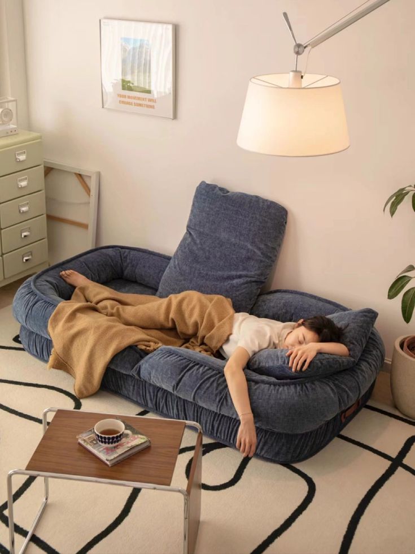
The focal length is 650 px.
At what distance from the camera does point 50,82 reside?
151 inches

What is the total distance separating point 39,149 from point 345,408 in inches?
89.9

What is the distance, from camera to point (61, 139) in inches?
155

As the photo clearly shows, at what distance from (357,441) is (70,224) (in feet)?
7.46

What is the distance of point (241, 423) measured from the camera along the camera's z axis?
2461mm

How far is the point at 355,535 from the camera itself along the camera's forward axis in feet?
7.37

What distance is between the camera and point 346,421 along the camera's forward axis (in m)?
2.77

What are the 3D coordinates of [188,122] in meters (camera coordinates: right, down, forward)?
(-0.10, -0.82, 3.41)

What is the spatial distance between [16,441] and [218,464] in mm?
822

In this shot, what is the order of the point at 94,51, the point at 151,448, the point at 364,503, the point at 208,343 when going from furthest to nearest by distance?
the point at 94,51 > the point at 208,343 > the point at 364,503 > the point at 151,448

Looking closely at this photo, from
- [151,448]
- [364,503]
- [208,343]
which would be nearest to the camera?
[151,448]

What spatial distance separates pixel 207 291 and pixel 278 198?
59 centimetres

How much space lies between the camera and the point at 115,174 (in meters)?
3.79

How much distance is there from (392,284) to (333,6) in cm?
124

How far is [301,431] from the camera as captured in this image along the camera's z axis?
247 cm

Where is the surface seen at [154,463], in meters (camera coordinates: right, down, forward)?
(-0.16, 0.57, 1.96)

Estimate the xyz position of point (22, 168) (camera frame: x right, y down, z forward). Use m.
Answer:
(-1.05, -0.62, 3.66)

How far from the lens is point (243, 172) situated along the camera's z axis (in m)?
3.34

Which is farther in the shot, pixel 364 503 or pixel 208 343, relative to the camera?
pixel 208 343

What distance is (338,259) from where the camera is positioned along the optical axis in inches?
126

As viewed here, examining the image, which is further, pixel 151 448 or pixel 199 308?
pixel 199 308

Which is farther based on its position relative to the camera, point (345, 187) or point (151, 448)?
point (345, 187)

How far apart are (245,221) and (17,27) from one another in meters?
1.83
